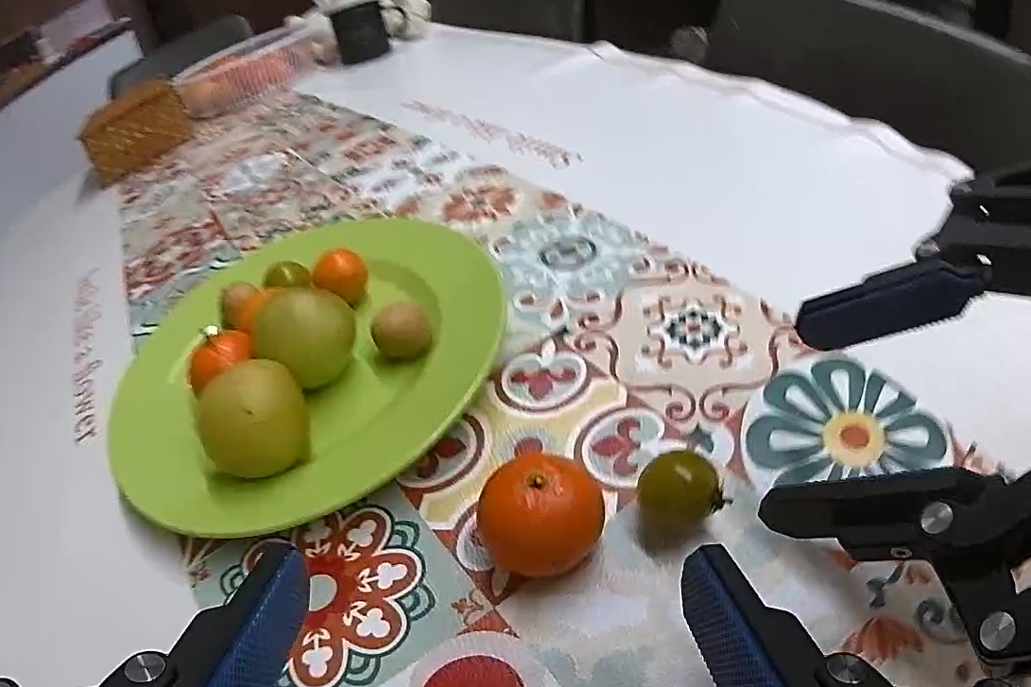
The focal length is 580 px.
**Question:** Can I get the width of the small green fruit? In cm, please. Return JSON.
**Answer:** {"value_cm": 3.0}

**Question:** What's farther from the viewpoint: the wicker box or the green plate? Return JSON.
**Answer:** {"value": "wicker box"}

**Question:** Could you figure out which of the black mug and the small green fruit is farther away? Return JSON.
**Answer:** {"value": "black mug"}

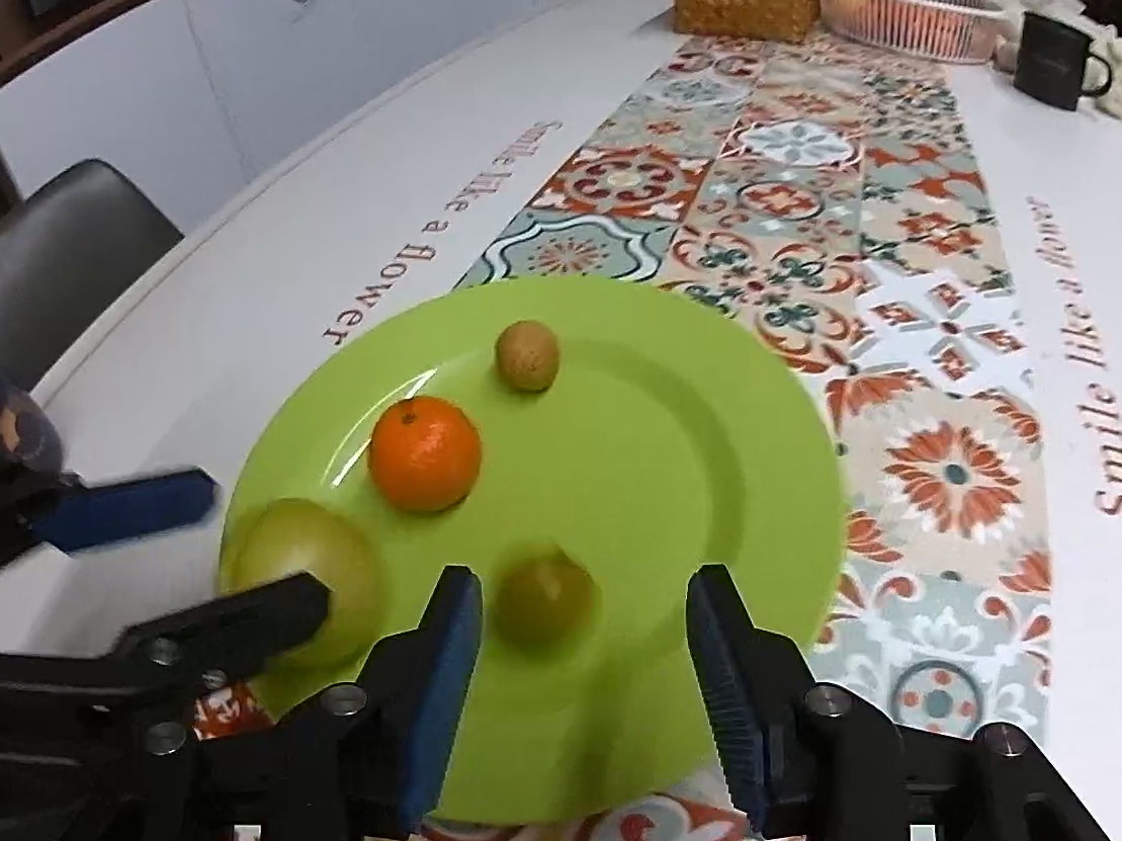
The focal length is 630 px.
**Question:** Can I get the width of the small round green fruit? In cm, please. Return JSON.
**Answer:** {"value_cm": 3.0}

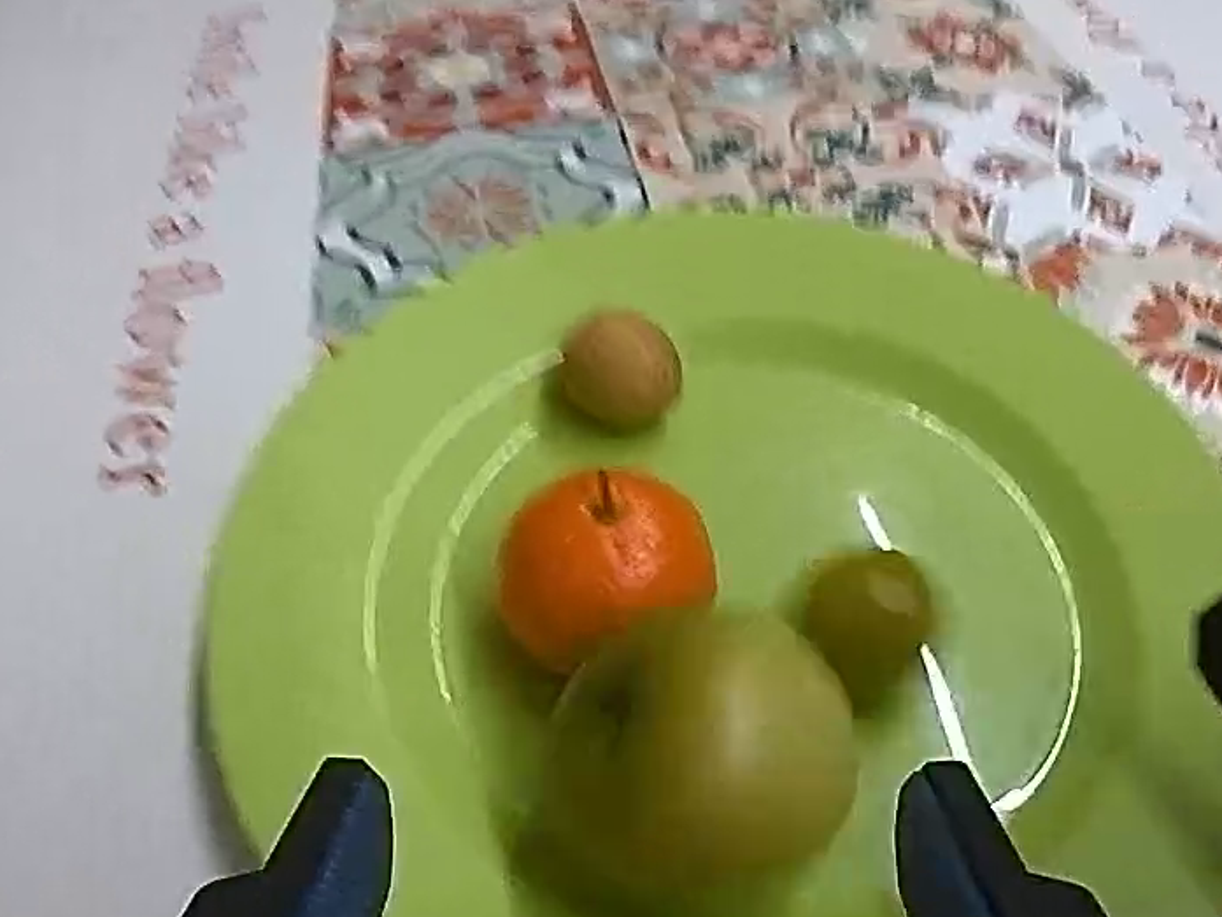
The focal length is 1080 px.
**Question:** Can I get the width of the little tan-brown round fruit? In cm, please. Return JSON.
**Answer:** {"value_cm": 2.9}

